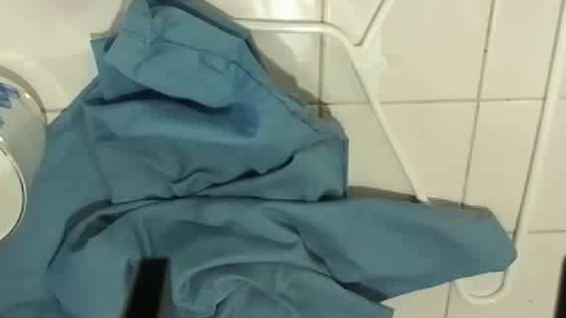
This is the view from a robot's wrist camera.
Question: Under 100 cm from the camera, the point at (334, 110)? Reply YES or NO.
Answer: YES

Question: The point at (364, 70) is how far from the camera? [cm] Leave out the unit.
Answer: 49.5

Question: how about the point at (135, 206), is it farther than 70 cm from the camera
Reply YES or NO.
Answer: NO

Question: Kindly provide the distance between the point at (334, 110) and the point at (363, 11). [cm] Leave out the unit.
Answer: 7.1

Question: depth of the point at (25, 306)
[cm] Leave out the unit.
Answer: 53.6

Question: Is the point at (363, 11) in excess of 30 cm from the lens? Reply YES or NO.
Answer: YES

